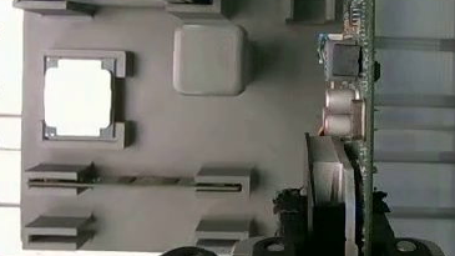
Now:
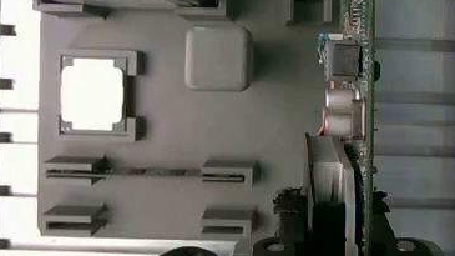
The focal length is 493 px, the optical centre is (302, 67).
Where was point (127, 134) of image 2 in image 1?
[116, 140]
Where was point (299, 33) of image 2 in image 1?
[299, 32]
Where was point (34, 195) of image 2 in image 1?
[17, 205]
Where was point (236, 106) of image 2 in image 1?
[232, 110]
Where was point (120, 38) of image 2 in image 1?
[108, 37]
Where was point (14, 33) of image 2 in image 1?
out of view
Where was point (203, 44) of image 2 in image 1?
[196, 43]
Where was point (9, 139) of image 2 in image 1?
out of view
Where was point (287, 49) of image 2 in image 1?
[286, 49]
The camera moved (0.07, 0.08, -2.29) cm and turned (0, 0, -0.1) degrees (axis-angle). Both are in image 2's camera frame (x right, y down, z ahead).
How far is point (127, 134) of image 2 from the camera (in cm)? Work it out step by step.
In image 1: (116, 140)
Lens distortion: small
Without the rotation = (116, 140) rotated by (0, 0, 0.1) degrees = (116, 140)
Shift in x = 116 − 127 = -11 px
Pixels from centre = 116 − 302 = -186 px
Depth = (focal length × move right − pixels from centre × move ahead) / shift = (493 × 0.07 − (-186) × (-2.29)) / (-11) = (34.51 − 425.94) / (-11) = -391.43 / (-11) = 35.6 cm
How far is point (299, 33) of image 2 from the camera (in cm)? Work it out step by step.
In image 1: (299, 32)
Lens distortion: small
Without the rotation = (299, 32) rotated by (0, 0, 0.1) degrees = (299, 32)
Shift in y = 32 − 33 = -1 px, too small to triangulate
Depth ≈ 36.1 cm
